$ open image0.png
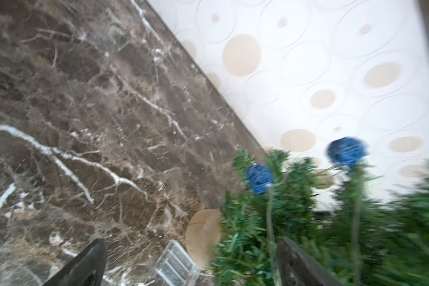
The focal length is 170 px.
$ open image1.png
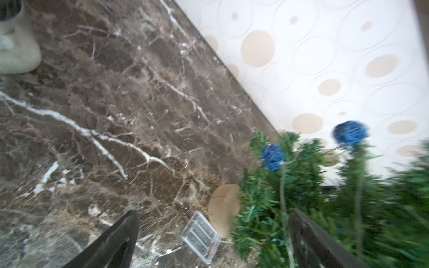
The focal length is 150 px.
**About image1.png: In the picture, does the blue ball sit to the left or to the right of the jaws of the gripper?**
Right

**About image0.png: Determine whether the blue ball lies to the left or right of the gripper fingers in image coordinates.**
Right

